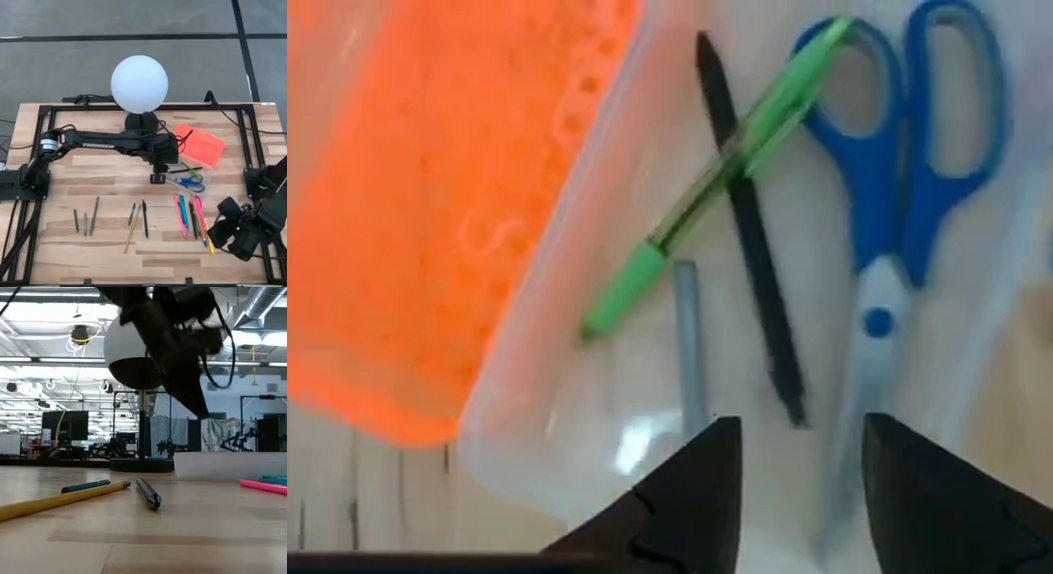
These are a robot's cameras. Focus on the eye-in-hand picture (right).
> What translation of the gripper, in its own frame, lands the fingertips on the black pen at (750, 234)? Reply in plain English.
The gripper-frame move from the fingertips to the black pen at (750, 234) is 11 mm left, 19 mm up and 108 mm forward.
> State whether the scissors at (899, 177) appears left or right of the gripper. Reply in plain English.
To line up with the scissors at (899, 177), the gripper must shift right.
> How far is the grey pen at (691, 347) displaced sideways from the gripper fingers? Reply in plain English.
Seen from the wrist camera, the grey pen at (691, 347) is offset from the fingertips by 31 mm left.
